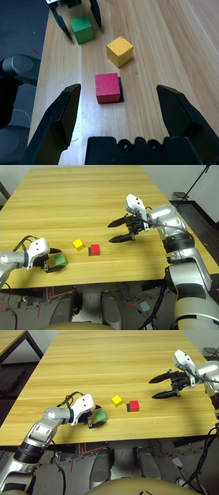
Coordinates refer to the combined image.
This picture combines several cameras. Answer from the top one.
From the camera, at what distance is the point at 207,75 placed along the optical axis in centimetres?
26.6

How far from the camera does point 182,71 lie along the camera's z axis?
27.4 cm

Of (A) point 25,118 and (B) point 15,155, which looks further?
(A) point 25,118

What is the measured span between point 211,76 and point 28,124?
3.749 ft

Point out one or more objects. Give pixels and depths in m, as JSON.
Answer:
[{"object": "red block", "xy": [108, 87], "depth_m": 0.227}]

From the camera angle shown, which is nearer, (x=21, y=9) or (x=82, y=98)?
(x=82, y=98)

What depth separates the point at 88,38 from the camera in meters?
0.322

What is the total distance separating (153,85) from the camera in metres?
0.263

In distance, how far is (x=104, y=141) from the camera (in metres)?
0.061

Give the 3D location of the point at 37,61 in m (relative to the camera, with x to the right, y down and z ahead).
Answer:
(-0.255, -0.073, 0.486)

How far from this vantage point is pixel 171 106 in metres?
0.102

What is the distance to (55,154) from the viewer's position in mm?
79

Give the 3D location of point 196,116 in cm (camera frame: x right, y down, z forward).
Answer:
(5.4, 2.0, 8.0)

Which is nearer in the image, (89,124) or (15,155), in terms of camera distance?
(89,124)

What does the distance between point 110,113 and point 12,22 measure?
1886mm

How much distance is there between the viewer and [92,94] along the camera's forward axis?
26.3 cm

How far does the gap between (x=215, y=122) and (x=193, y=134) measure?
0.195 meters
